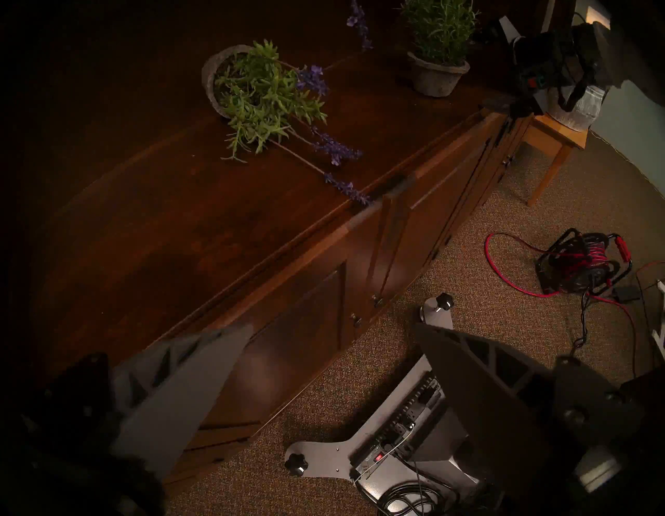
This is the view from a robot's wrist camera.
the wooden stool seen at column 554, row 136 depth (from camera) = 97.4 cm.
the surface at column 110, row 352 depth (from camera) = 17.8 cm.
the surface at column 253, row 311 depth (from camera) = 22.3 cm.
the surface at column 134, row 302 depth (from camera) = 20.2 cm.
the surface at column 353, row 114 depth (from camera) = 35.3 cm.
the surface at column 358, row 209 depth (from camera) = 26.4 cm.
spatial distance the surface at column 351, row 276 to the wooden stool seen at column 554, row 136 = 132.8 cm.
